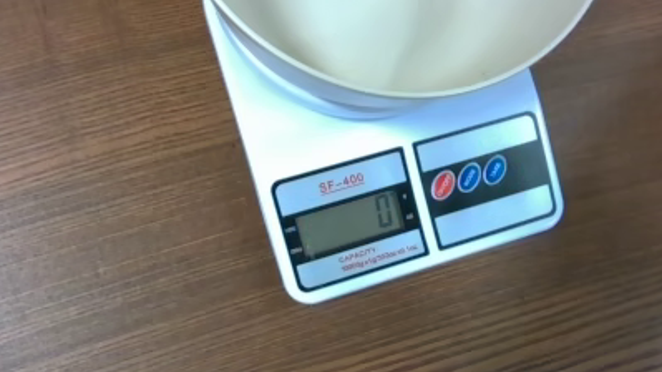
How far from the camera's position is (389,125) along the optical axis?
267 millimetres

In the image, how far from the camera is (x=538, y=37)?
0.206 meters

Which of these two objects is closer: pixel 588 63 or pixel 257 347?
pixel 257 347

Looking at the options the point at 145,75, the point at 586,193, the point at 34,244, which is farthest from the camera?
the point at 586,193

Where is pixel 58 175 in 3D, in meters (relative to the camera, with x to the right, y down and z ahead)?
(-0.135, -0.005, 0.262)

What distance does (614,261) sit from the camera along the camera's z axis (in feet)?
0.996

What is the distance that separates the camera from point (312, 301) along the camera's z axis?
0.847 feet

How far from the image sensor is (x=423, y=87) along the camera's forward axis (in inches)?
9.67

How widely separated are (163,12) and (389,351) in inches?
8.30

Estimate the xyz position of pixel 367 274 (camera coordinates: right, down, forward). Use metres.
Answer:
(0.018, 0.044, 0.263)

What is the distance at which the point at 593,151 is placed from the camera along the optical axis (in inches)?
12.21

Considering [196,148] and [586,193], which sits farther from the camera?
[586,193]

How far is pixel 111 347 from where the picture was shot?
25.5 cm

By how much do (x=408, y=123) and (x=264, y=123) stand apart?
7.0 centimetres

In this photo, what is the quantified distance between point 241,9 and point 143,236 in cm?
11.8

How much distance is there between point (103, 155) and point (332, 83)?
0.144 meters

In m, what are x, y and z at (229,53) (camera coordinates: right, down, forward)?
(-0.049, -0.063, 0.261)

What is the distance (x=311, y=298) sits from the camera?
0.258 metres

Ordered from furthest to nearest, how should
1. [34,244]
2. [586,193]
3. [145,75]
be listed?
[586,193] > [145,75] > [34,244]

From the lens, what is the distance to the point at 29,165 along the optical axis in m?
0.261

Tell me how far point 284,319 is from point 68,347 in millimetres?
106

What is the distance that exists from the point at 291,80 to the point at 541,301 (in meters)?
0.186

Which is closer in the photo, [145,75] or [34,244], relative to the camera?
[34,244]
